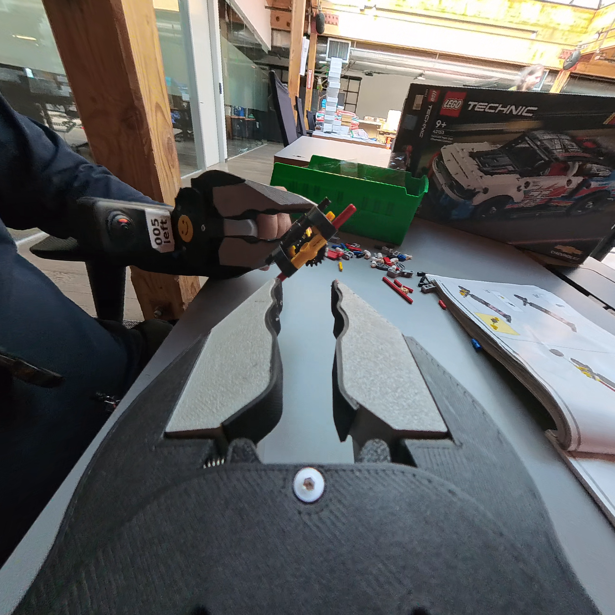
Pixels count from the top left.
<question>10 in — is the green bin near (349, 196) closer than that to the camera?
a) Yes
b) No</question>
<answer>b) No</answer>
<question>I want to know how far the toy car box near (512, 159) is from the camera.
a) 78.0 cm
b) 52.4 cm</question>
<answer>b) 52.4 cm</answer>
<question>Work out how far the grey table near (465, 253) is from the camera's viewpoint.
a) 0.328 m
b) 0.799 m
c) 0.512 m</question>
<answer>c) 0.512 m</answer>
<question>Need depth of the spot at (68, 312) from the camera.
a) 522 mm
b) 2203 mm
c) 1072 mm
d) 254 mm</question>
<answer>d) 254 mm</answer>
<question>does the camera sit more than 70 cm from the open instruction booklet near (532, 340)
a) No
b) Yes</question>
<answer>a) No</answer>
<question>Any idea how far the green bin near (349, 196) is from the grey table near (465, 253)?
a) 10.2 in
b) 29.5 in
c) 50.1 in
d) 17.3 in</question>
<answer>a) 10.2 in</answer>
